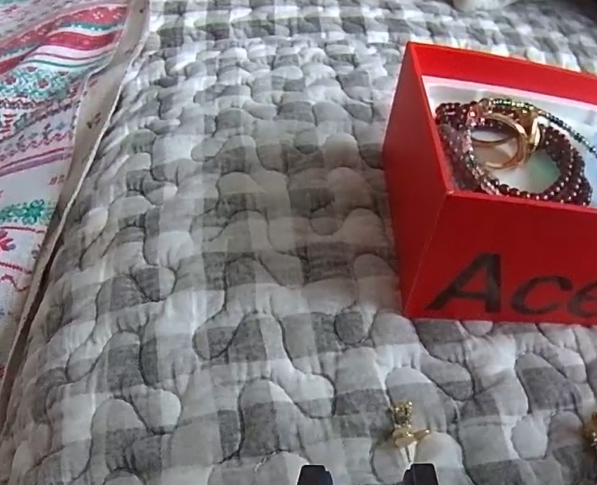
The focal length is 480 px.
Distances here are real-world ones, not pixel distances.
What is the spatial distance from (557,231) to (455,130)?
5.8 centimetres

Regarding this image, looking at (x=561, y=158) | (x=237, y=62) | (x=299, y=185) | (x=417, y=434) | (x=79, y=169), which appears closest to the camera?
(x=417, y=434)

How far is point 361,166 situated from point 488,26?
0.807ft

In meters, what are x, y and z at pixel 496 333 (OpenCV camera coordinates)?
(0.069, 0.031, 0.190)

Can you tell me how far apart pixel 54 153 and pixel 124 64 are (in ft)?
0.226

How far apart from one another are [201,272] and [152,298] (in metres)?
0.019

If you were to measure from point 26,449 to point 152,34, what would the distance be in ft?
0.922

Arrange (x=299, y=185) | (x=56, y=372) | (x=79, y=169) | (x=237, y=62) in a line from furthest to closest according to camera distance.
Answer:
(x=237, y=62) → (x=79, y=169) → (x=299, y=185) → (x=56, y=372)

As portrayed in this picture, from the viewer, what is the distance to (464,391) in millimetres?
173

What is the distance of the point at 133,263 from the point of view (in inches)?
7.99

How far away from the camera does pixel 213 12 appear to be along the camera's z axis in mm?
388

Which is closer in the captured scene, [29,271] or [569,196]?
[569,196]

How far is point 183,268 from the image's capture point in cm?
19.9

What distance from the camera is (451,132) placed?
19.8cm

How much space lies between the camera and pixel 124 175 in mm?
241

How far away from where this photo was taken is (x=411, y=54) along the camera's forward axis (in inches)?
8.21

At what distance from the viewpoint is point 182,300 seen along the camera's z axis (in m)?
0.189

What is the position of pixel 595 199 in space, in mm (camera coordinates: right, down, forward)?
(106, -18, 187)

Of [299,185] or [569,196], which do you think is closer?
[569,196]

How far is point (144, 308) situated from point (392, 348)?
84mm

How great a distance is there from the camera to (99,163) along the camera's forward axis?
26.0 centimetres

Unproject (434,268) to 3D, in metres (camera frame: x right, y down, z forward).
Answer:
(0.042, 0.008, 0.175)

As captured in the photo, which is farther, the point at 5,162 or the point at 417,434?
the point at 5,162
